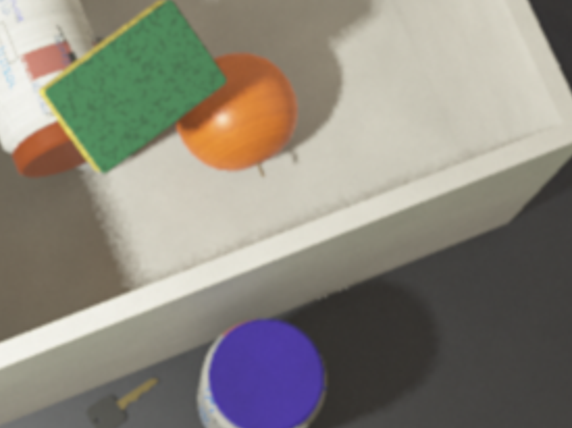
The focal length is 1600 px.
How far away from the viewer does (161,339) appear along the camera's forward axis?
3.286 ft

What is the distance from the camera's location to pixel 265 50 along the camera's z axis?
1147mm

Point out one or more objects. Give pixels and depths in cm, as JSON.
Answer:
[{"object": "key", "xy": [115, 408], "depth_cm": 107.9}, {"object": "sponge", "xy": [134, 86], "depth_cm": 94.9}, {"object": "jar", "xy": [23, 59], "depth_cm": 97.1}]

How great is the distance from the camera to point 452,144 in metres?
1.14

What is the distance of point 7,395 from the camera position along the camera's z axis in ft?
3.17
